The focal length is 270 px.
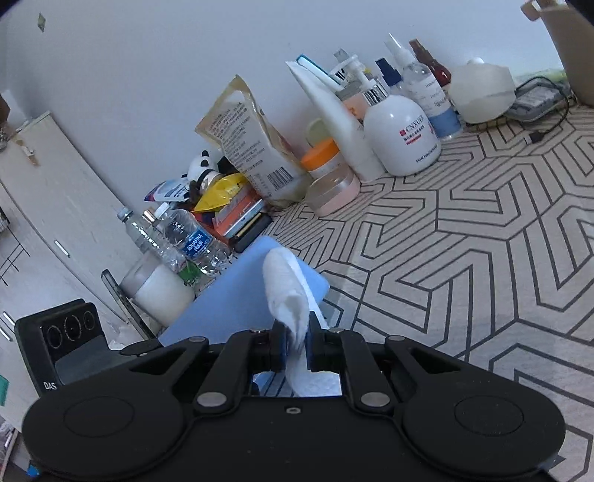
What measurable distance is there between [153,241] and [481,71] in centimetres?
57.9

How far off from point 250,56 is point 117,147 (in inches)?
25.52

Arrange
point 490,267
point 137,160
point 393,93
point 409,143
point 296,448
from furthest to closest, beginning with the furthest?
1. point 137,160
2. point 393,93
3. point 409,143
4. point 490,267
5. point 296,448

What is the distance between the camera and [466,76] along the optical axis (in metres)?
0.205

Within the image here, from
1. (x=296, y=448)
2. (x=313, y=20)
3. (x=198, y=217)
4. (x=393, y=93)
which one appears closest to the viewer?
(x=296, y=448)

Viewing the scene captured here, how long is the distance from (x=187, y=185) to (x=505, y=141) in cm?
61.0

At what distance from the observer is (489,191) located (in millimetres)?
176

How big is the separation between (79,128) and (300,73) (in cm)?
105.7

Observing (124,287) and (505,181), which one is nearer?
(505,181)

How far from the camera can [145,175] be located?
833 mm

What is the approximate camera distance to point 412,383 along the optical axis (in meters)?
0.062

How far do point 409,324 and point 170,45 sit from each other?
0.686 metres

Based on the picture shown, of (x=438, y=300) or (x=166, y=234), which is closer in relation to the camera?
(x=438, y=300)

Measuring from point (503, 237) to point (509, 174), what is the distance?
73mm

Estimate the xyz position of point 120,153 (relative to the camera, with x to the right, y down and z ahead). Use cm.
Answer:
(-61.6, -37.6, 79.9)

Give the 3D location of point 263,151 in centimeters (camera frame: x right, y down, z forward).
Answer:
(-4.6, -16.4, 40.1)

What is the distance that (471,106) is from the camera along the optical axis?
217 millimetres

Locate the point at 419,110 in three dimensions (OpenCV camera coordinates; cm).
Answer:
(13.4, -15.7, 24.1)

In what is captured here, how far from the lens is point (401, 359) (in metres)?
0.073

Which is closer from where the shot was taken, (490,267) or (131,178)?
(490,267)

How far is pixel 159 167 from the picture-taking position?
77.2 cm

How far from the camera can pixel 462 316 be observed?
132 millimetres

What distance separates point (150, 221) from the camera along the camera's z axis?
0.517 meters
